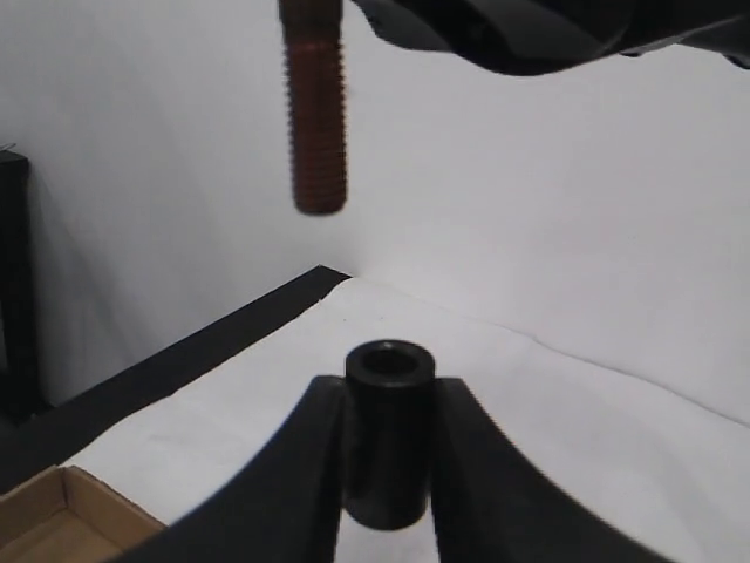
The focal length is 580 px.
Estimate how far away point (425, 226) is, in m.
0.82
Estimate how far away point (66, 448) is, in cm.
52.9
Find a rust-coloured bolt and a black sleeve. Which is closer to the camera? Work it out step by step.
Rust-coloured bolt: pixel (314, 117), depth ≈ 8.1 cm
Black sleeve: pixel (389, 450), depth ≈ 10.5 cm
Depths: 8.1 < 10.5
Closer: rust-coloured bolt
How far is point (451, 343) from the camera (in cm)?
77.2
